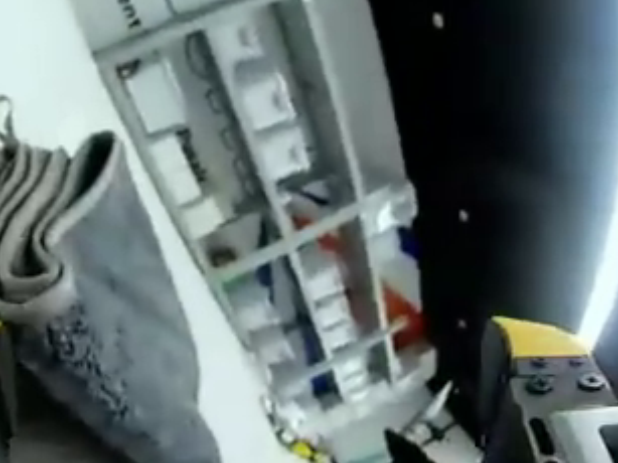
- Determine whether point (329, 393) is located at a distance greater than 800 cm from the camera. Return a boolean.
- false
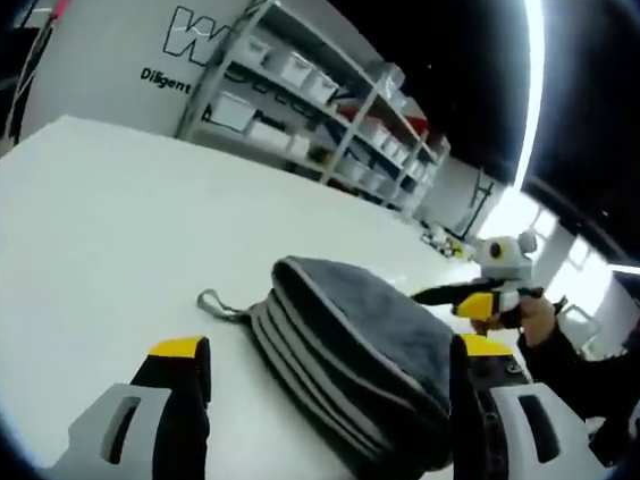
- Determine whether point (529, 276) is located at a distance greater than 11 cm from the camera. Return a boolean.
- true
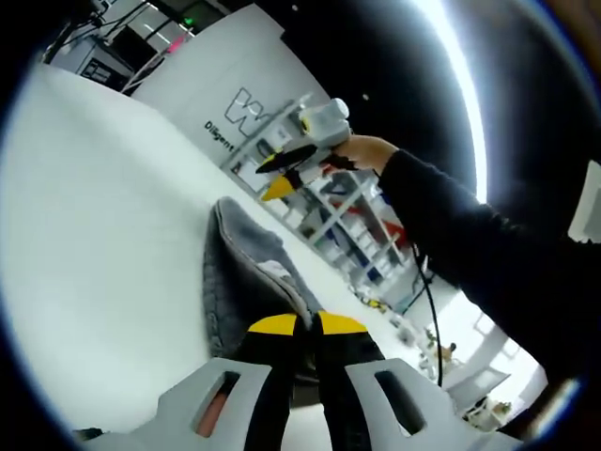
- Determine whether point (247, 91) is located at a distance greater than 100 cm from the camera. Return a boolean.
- true
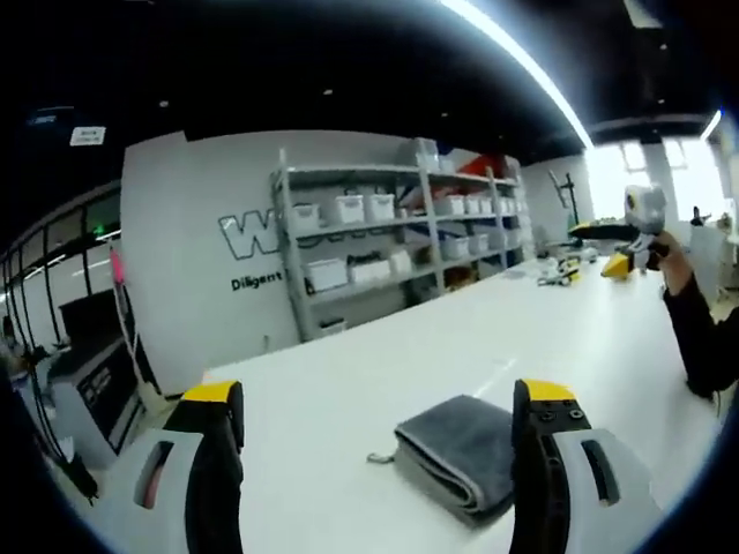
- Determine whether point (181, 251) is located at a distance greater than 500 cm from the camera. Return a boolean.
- false
